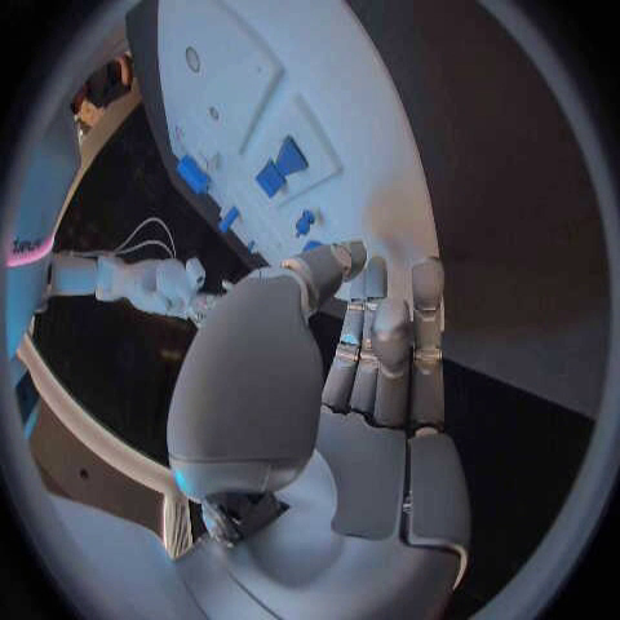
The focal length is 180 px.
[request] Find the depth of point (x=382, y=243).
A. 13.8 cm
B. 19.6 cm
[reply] A. 13.8 cm
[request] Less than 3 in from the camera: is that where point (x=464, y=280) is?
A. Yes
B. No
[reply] B. No
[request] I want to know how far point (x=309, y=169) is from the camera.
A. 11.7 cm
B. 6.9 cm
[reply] A. 11.7 cm
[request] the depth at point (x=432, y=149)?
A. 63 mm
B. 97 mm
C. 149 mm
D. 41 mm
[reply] A. 63 mm
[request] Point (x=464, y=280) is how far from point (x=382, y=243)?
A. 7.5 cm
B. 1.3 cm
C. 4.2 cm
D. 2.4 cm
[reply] A. 7.5 cm
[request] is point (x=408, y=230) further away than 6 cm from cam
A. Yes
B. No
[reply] A. Yes
